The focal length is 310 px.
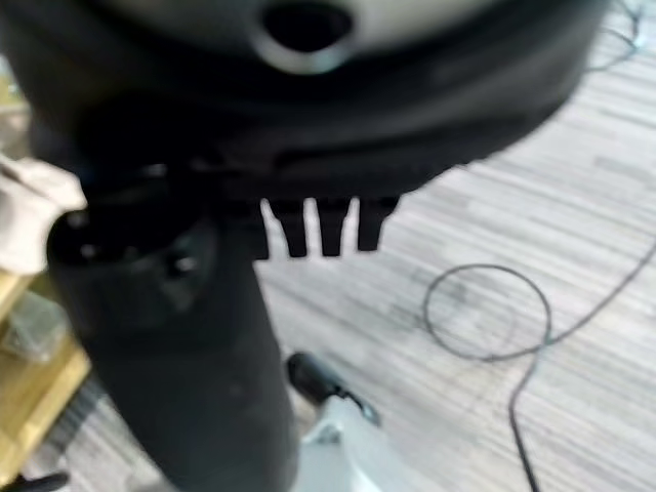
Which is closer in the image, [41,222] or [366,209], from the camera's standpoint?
[366,209]

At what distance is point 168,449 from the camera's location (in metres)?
0.08

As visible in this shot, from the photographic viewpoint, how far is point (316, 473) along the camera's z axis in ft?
0.72

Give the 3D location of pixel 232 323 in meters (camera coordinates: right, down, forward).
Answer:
(-0.021, 0.015, 0.068)

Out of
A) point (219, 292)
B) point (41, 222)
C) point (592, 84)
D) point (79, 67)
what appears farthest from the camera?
point (592, 84)

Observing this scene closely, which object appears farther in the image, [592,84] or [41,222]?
[592,84]

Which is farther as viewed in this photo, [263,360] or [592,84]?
[592,84]

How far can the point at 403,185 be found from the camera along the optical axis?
0.06m

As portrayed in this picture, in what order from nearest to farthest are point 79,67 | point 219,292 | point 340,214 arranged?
point 79,67 < point 219,292 < point 340,214

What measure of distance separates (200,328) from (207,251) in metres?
0.02

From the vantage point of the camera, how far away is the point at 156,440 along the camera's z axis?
0.243 ft

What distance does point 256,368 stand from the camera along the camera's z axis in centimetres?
7.7

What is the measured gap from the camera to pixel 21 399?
491 mm

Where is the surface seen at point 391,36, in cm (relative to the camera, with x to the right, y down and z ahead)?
(0.9, -2.9, 4.0)

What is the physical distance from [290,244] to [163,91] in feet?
0.26

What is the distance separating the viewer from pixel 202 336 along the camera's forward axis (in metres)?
0.06

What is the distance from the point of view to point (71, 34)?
1.47 inches

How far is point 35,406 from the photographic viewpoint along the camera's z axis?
0.48 metres

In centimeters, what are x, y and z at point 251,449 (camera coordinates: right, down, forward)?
(-2.1, 5.4, 8.7)

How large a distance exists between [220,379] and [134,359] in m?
0.02

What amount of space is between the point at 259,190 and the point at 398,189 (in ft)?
0.10

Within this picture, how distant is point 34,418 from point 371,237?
0.65 metres

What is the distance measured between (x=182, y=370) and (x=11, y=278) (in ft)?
1.39
